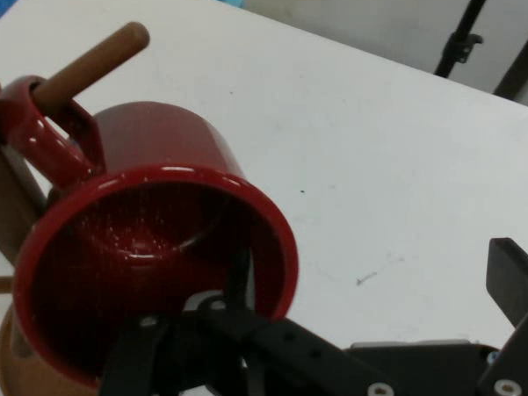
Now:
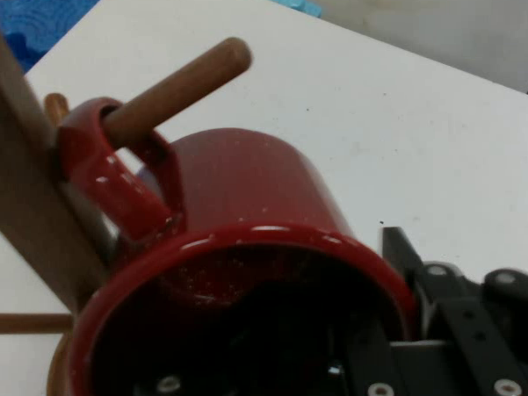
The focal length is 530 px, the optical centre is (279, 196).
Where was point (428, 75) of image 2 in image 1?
[339, 58]
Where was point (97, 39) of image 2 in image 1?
[22, 32]
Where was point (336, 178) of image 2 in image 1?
[259, 154]
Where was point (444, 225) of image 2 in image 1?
[356, 191]
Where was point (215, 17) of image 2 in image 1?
[138, 7]
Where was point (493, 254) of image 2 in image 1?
[397, 213]
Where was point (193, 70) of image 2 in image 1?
[102, 49]
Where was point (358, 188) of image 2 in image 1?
[279, 162]
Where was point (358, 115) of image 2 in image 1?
[277, 97]
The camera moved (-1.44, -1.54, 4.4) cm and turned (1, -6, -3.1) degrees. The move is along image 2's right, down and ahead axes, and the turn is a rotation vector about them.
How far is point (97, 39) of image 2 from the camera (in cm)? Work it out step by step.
Same point in image 1: (22, 32)
Lens distortion: small
Corrected for the turn = (22, 32) rotated by (-1, 6, 3.1) degrees = (97, 37)
Parallax in y = 37 − 39 = -2 px, too small to triangulate
Depth ≈ 53.9 cm
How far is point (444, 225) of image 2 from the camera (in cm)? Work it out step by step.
Same point in image 1: (356, 191)
Lens distortion: small
Corrected for the turn = (356, 191) rotated by (-1, 6, 3.1) degrees = (414, 206)
Parallax in x = 414 − 444 = -30 px
Pixels from centre = 414 − 279 = 135 px
Depth = (focal length × move right − pixels from centre × move ahead) / parallax = (530 × (-1.44) − 135 × 4.4) / (-30) = (-763.2 − 594) / (-30) = -1357.2 / (-30) = 45.2 cm
